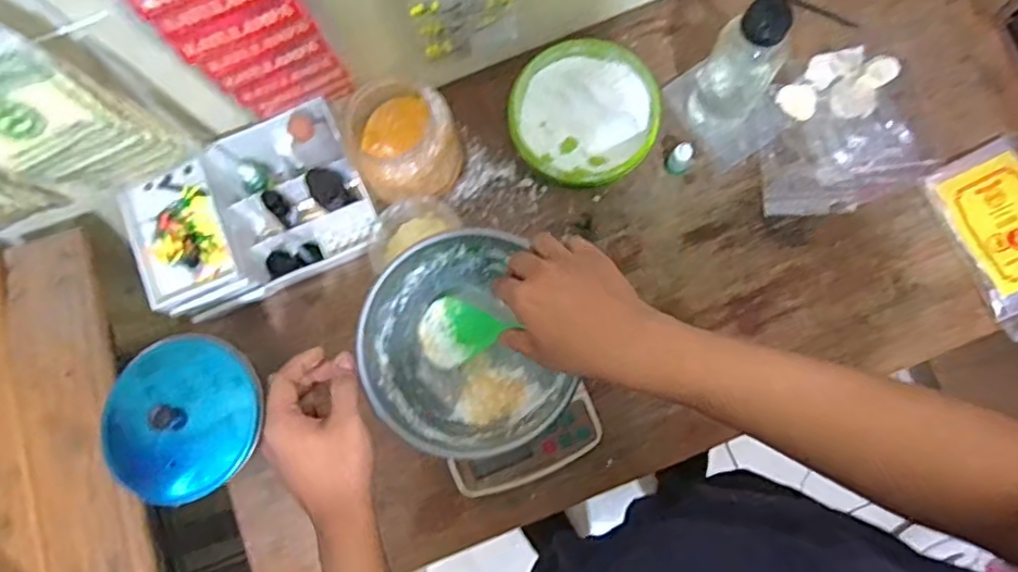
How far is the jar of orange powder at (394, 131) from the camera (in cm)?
69.3
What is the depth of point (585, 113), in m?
0.679
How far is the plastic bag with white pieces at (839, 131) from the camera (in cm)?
72.3
